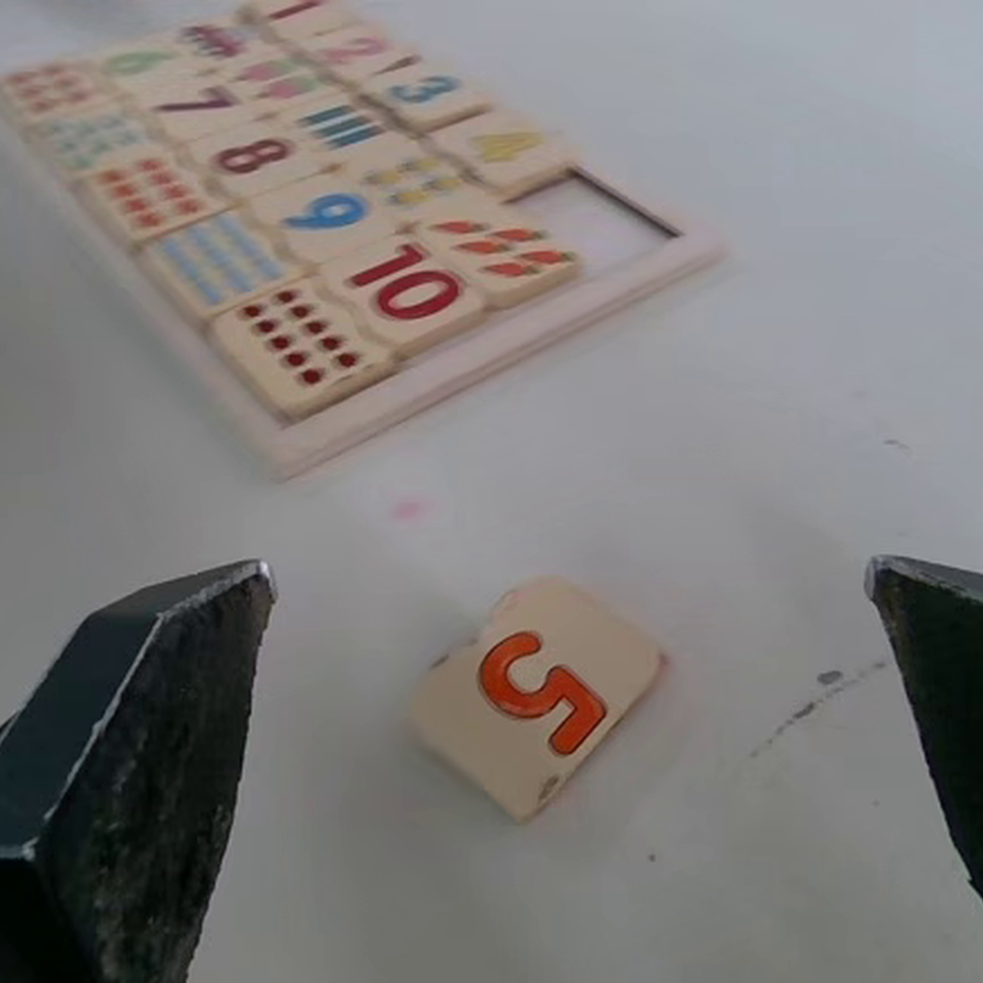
How far away does the puzzle board at pixel column 346, row 234 sit from the point where this was shot? Use centimeters.
=> Approximately 21.3 centimetres.
Tell me if the tile at pixel column 521, row 705 would slide into a 1 centimetre opening without touching the sides. Reply YES or NO.
=> NO
How much distance separates the camera from the tile at pixel column 521, row 705? Use centimeters.
=> It's roughly 13.9 centimetres from the lens.
